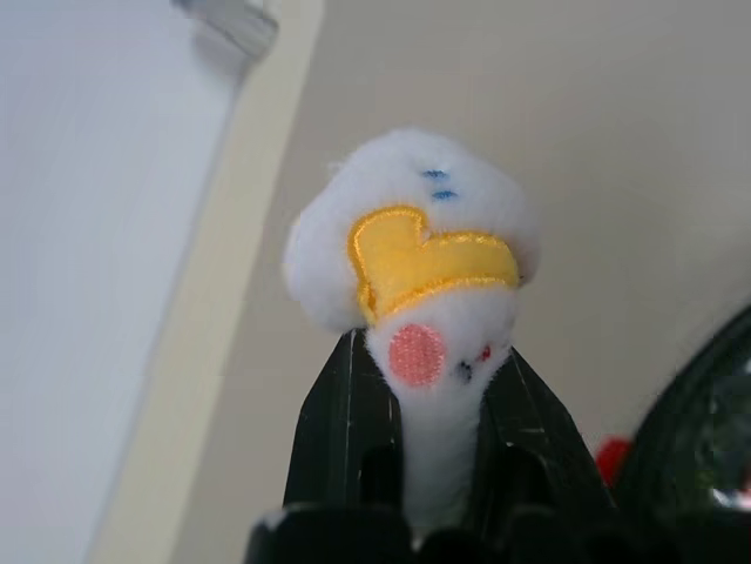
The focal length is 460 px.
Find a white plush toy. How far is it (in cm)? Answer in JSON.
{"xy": [415, 249], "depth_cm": 7.0}
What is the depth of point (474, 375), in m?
0.065
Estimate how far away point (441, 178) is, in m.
0.078
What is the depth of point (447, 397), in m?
0.063
